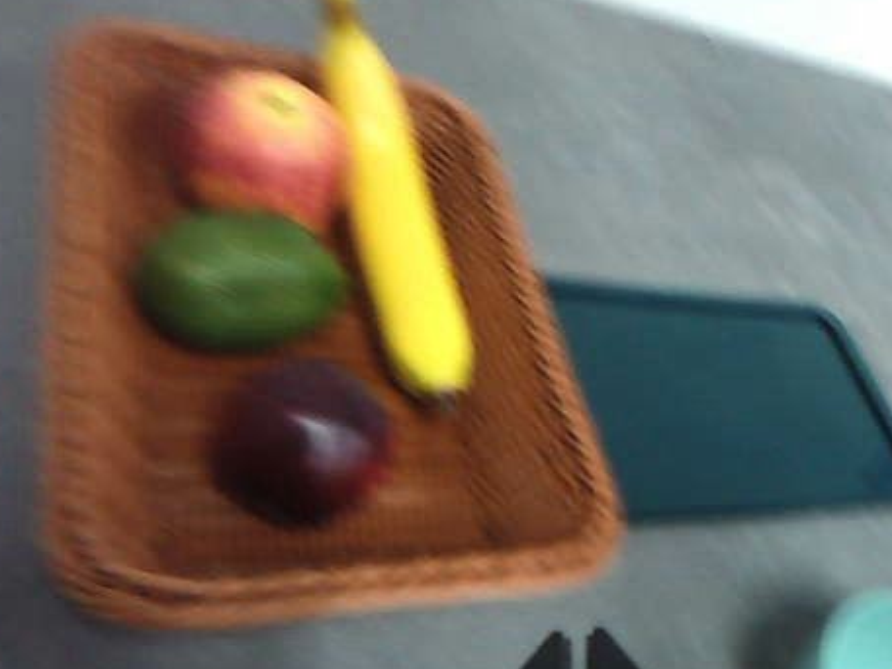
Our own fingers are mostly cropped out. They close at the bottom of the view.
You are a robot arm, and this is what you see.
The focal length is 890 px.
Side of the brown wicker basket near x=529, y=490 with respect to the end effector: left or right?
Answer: left
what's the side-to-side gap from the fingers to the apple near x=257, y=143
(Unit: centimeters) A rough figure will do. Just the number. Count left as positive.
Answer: +13
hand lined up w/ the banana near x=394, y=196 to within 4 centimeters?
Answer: no
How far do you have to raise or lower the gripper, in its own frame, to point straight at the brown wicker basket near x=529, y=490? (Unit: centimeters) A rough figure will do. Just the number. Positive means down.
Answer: +8
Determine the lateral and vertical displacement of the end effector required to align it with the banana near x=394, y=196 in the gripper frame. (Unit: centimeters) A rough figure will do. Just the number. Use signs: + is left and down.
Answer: (+9, -3)
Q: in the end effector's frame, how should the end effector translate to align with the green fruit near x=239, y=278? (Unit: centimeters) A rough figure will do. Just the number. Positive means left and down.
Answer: (+13, -1)
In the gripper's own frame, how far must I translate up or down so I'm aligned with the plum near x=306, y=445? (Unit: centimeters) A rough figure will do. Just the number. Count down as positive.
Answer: +4
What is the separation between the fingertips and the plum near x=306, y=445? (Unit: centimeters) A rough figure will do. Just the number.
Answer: 21
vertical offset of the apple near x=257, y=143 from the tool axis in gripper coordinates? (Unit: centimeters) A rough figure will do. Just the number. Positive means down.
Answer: -6
